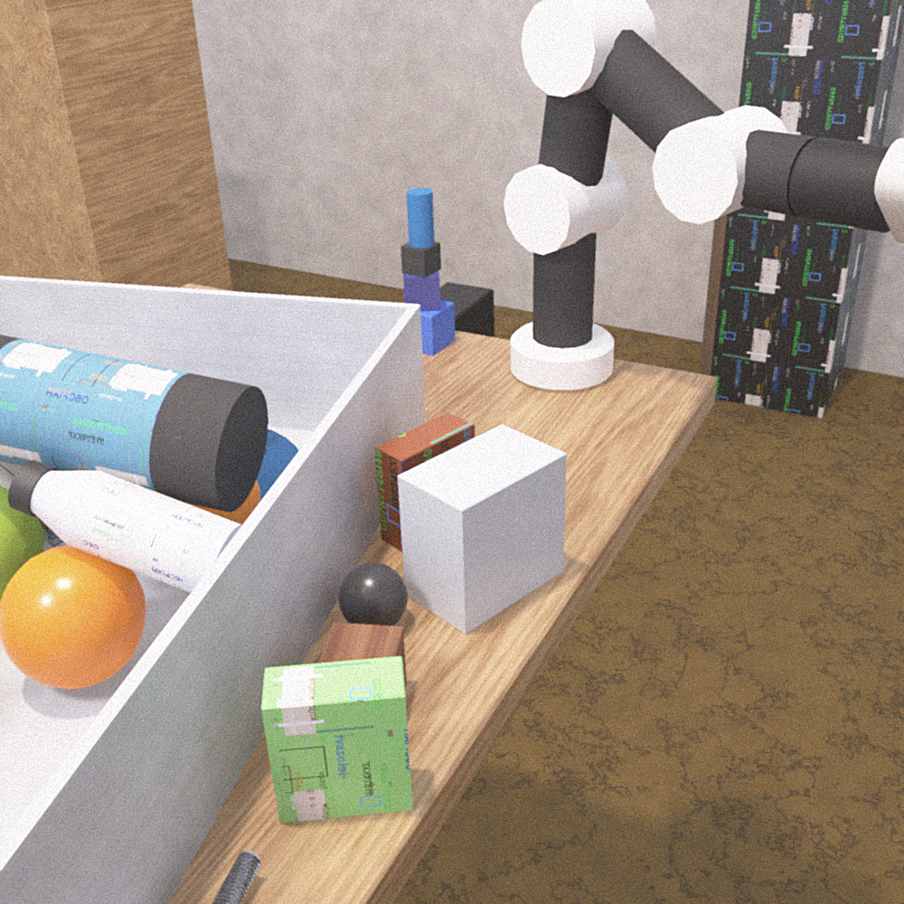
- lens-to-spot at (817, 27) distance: 2.33 meters
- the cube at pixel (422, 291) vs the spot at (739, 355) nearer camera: the cube at pixel (422, 291)
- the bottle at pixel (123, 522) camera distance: 0.56 meters
